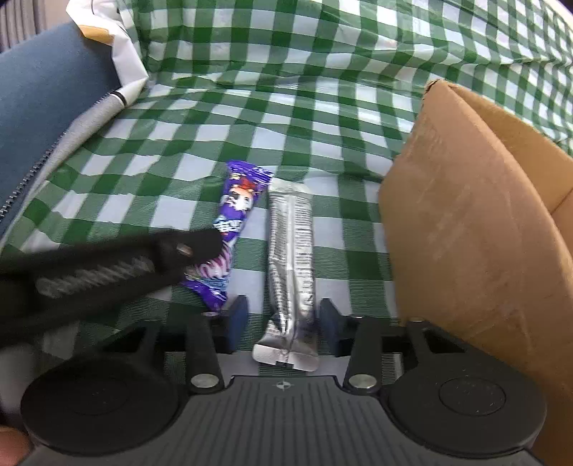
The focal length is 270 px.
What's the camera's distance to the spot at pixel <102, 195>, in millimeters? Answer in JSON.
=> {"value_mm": 203}
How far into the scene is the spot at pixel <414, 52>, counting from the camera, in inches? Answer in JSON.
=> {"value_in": 11.5}
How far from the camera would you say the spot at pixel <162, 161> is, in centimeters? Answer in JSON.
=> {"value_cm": 23.4}
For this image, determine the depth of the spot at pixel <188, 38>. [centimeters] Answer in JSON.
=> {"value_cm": 30.2}
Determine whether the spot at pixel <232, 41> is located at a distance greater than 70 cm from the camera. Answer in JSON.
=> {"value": false}
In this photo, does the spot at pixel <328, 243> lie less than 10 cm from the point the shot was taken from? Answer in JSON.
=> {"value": false}
